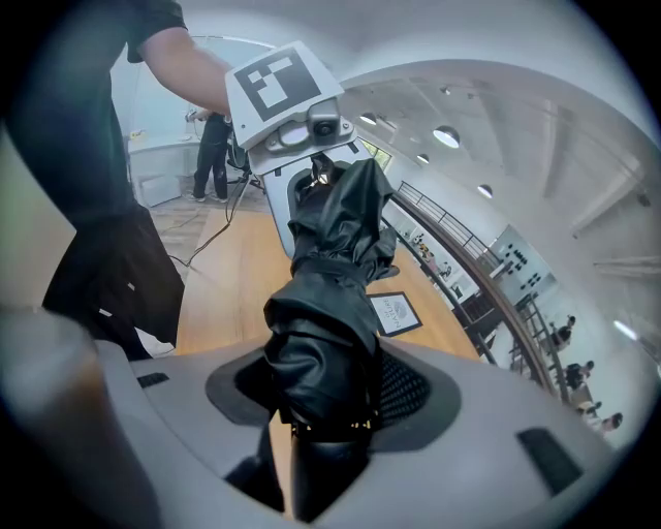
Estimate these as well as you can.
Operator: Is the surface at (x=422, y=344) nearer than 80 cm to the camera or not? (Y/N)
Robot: Y
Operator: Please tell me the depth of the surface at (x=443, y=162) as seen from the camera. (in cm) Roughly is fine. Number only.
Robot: 418
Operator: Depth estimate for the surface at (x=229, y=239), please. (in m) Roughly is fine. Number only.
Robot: 0.45
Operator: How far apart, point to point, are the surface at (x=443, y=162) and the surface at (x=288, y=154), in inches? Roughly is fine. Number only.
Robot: 258
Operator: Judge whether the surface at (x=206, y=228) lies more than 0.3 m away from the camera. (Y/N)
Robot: Y
